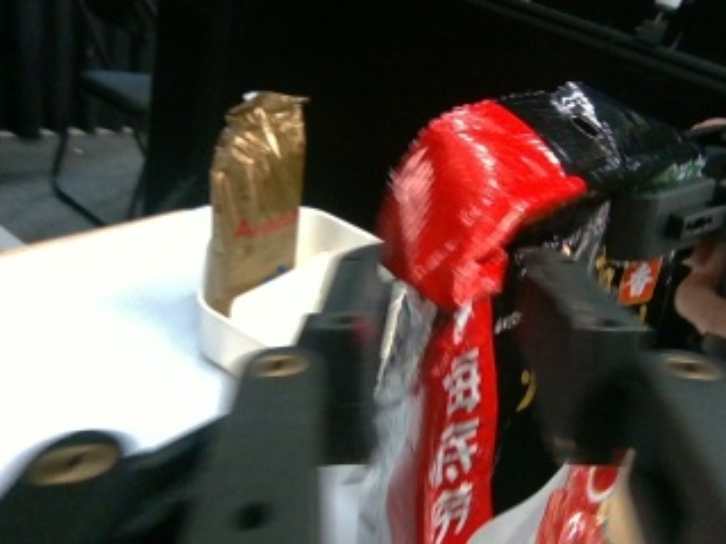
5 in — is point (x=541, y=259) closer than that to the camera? Yes
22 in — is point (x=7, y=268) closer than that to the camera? Yes
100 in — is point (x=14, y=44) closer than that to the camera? Yes
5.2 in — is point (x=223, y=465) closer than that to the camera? Yes
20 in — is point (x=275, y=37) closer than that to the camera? No
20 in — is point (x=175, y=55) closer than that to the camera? No
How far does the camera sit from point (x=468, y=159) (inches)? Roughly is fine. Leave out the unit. 5
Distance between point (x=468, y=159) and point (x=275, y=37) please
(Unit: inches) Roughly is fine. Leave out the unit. 46
